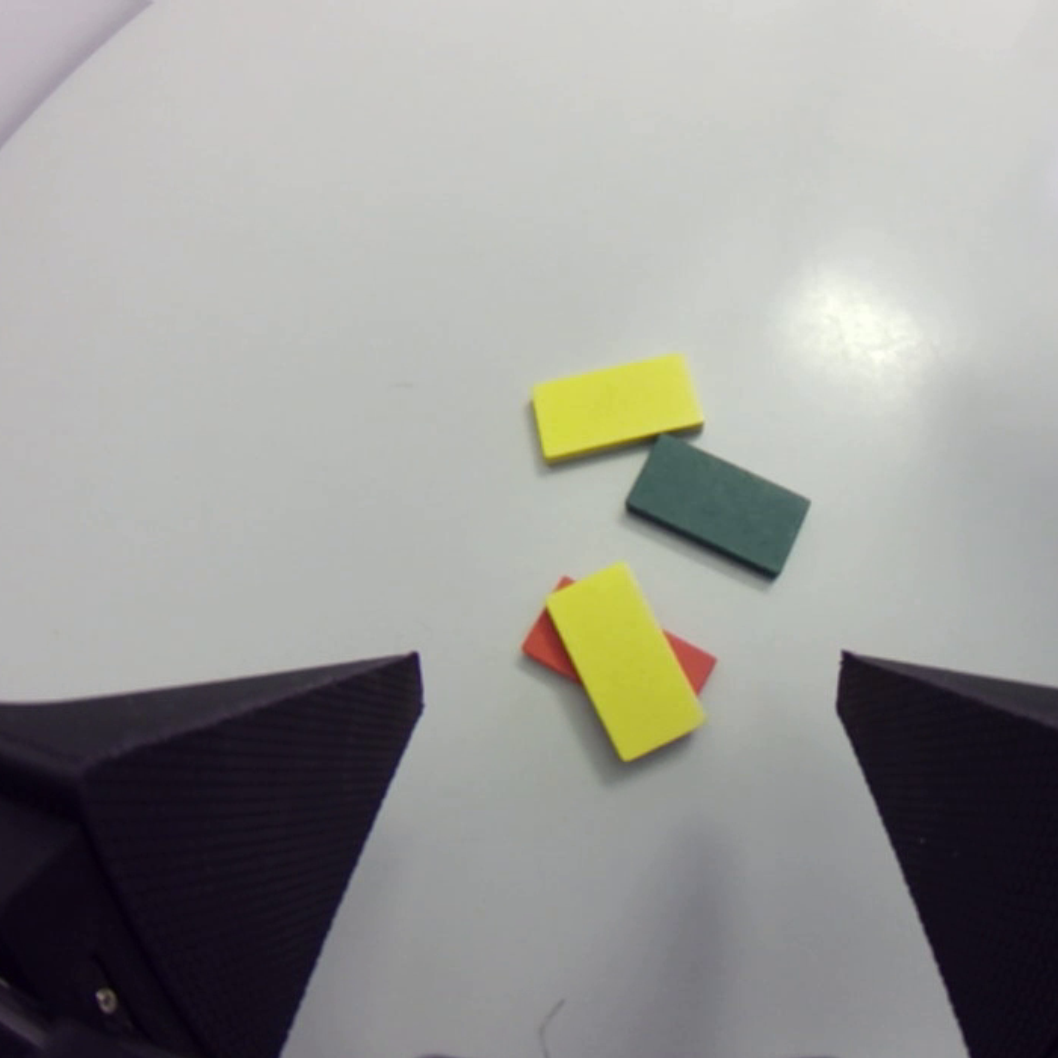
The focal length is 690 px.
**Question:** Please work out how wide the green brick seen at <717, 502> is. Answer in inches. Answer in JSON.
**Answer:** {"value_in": 0.9}

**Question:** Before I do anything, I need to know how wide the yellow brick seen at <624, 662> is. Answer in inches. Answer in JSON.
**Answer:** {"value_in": 0.8}

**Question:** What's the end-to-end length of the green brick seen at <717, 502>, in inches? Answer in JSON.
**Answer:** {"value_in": 1.6}

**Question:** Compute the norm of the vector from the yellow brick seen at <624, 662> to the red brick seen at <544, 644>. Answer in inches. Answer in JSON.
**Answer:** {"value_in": 0.8}

